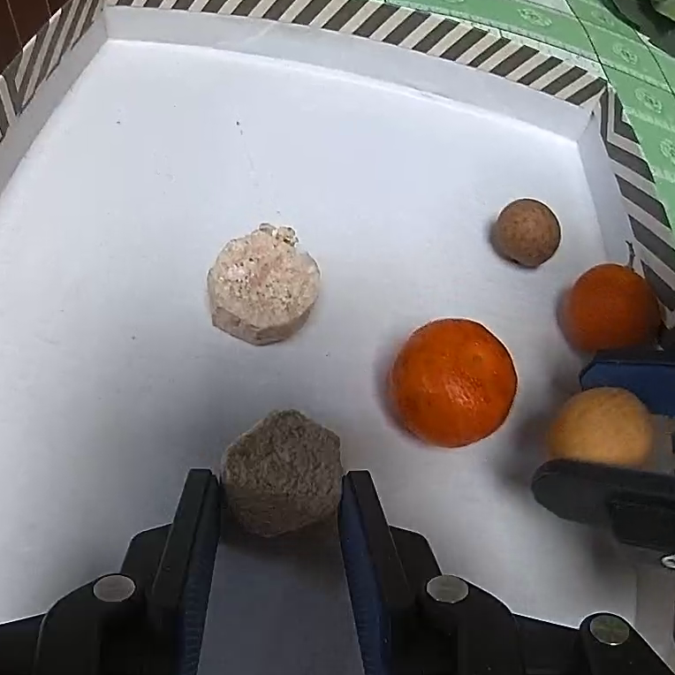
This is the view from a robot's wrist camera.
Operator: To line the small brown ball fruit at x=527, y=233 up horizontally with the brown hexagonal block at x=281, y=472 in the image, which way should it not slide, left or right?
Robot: right
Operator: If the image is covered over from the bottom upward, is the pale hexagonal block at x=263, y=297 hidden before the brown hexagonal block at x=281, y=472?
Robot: no
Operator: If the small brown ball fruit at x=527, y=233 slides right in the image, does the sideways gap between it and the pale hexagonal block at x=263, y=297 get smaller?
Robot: no
